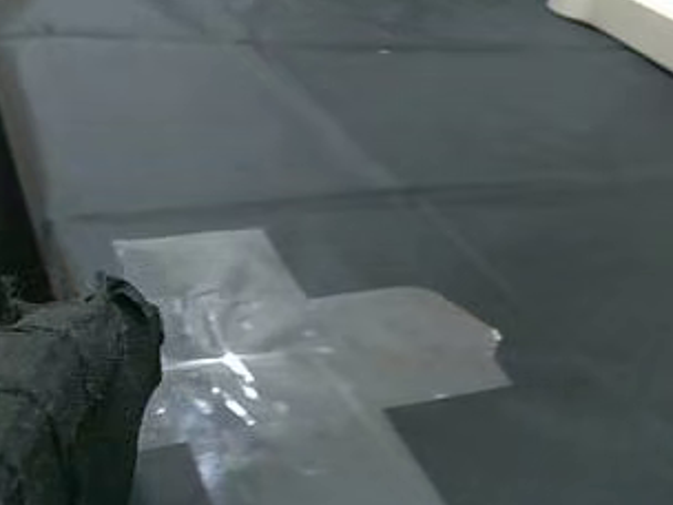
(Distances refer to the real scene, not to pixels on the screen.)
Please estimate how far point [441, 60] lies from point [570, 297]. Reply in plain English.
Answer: 28.0 centimeters
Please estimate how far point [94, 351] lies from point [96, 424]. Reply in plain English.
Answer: 0.7 centimeters
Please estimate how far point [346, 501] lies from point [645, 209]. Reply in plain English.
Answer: 25.0 centimeters
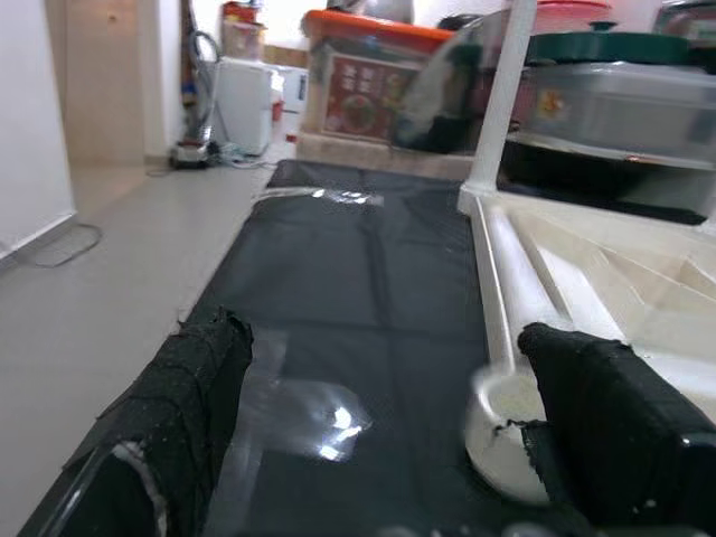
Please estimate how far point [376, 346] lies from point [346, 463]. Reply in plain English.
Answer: 10.7 centimeters
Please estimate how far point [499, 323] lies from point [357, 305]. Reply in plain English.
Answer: 11.6 centimeters
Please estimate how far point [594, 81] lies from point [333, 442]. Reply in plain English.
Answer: 81.3 centimeters
